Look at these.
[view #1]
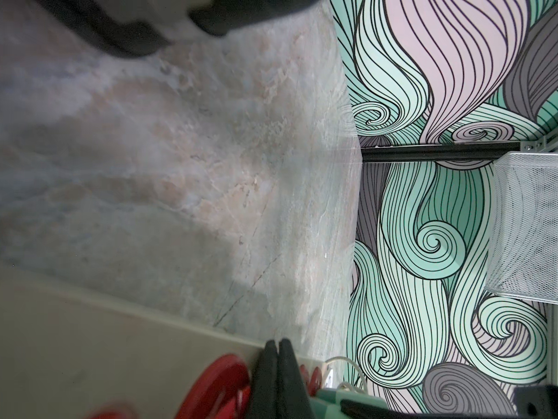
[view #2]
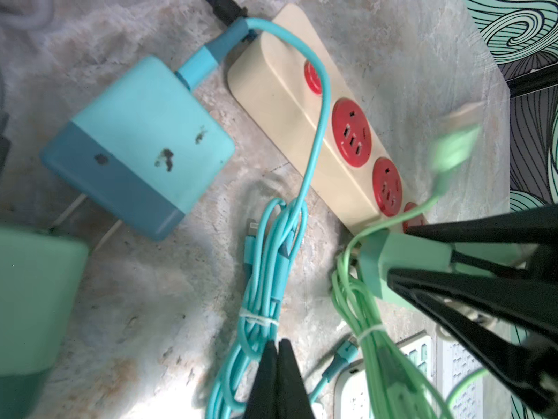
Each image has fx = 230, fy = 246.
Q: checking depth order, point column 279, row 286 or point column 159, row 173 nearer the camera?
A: point column 159, row 173
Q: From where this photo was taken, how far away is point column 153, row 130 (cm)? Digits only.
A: 7.9
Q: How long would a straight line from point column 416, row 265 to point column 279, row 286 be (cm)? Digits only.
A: 7.8
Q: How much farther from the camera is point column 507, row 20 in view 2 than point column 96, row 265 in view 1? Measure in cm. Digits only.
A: 37.6
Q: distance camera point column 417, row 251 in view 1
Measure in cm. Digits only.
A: 59.8
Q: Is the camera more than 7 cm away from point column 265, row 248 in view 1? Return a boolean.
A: True
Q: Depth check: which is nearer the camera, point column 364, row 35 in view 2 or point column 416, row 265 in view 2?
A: point column 416, row 265 in view 2
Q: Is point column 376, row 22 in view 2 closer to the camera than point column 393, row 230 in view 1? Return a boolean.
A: True
